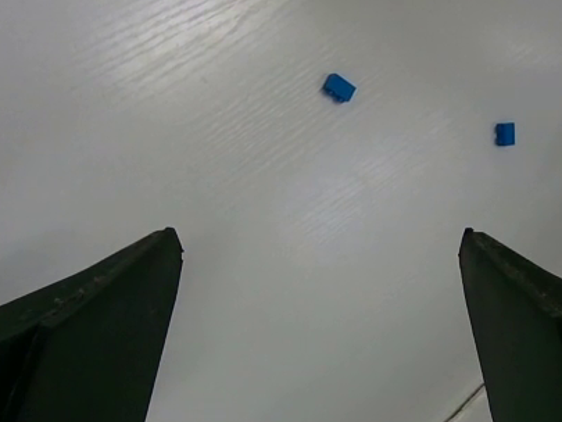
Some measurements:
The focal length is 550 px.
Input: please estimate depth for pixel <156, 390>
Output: 29.8 cm.
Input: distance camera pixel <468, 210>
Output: 35.8 cm.
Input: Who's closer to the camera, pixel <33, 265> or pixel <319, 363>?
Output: Pixel <33, 265>.
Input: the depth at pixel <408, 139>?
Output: 33.3 cm.
